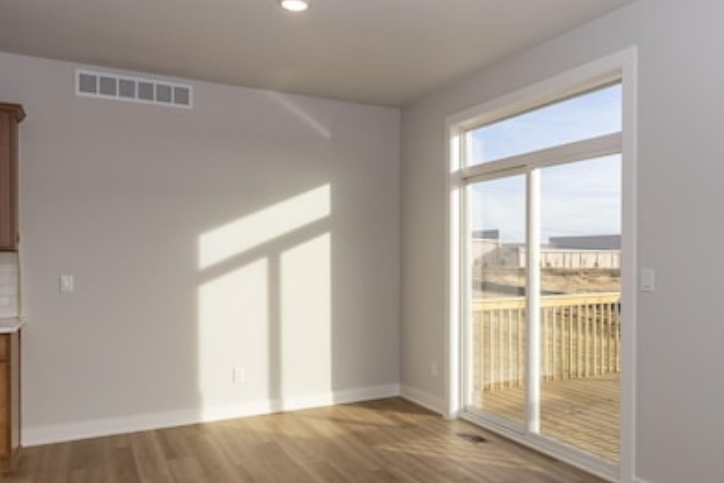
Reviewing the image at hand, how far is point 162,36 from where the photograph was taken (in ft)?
13.1

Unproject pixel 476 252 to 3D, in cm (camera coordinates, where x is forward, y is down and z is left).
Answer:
(485, 9, -95)

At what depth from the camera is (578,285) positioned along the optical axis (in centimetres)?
388

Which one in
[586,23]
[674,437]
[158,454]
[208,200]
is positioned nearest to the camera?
[674,437]

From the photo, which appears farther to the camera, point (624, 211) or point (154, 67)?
point (154, 67)

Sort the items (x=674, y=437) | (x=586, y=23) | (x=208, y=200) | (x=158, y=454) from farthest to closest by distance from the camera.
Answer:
1. (x=208, y=200)
2. (x=158, y=454)
3. (x=586, y=23)
4. (x=674, y=437)

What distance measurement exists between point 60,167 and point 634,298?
158 inches

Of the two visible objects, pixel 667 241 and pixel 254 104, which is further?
pixel 254 104

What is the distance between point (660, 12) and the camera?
9.98 ft

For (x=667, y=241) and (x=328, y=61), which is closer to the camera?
(x=667, y=241)

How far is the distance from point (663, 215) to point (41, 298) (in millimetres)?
4178

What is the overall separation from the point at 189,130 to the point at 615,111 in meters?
3.24

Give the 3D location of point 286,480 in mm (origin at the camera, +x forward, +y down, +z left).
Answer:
(3649, 1439, 445)

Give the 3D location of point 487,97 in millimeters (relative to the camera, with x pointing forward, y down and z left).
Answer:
(4457, -1079, -952)

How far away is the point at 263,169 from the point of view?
5.21 meters

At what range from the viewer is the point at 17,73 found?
4.54 meters

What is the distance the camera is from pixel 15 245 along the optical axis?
13.8 feet

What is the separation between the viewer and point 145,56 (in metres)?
4.44

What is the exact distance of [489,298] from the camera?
4757mm

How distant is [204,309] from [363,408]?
5.23 ft

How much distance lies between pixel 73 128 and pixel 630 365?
414cm

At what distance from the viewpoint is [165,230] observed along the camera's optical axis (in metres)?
4.89

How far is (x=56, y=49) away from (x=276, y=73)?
1.46 metres
